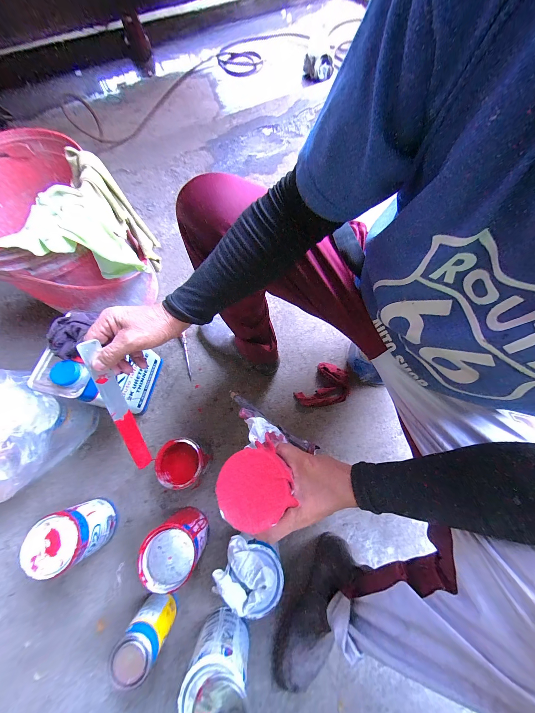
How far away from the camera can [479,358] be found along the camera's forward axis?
0.21 metres

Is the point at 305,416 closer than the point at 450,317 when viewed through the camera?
No

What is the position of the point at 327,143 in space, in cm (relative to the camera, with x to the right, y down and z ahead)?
(5.2, -18.4, 20.8)

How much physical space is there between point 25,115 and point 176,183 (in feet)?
3.40

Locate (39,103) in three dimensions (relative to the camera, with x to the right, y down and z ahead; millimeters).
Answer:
(-1117, -1244, 1172)

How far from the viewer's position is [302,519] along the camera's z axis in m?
0.29

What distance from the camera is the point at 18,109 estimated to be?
3.867 feet

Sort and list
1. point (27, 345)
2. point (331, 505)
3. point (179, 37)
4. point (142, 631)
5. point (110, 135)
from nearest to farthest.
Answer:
point (331, 505) → point (142, 631) → point (27, 345) → point (110, 135) → point (179, 37)

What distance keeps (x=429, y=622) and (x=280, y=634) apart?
349 mm

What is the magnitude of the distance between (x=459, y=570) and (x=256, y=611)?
34.9 centimetres

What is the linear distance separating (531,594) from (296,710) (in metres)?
0.58

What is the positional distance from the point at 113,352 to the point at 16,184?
2.003 ft

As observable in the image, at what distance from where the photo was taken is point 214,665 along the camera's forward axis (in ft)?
1.37

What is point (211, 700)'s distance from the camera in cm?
39.9

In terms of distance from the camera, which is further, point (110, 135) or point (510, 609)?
point (110, 135)

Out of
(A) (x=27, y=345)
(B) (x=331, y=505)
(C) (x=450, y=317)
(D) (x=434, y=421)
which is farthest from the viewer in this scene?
(A) (x=27, y=345)

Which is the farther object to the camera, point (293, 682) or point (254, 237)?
point (293, 682)

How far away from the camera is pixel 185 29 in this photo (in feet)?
5.01

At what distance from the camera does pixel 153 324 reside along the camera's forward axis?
1.029 feet

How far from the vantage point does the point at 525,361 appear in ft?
0.57

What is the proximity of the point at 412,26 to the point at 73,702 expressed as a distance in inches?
41.28

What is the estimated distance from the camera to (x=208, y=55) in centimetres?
150.9

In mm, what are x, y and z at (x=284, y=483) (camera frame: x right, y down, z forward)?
(19, 139, 274)
